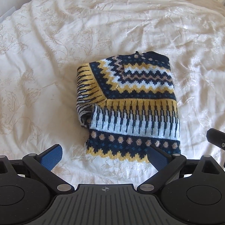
Depth estimate for the point at (121, 53), please. Use centimetres.
38.3
How much farther into the scene does the point at (104, 82) lie than the point at (8, 168)? Use centimetres.
23.6
How far does the small knitted sweater at pixel (131, 104) lie from the point of view of this shot? Use centimetres.
28.0
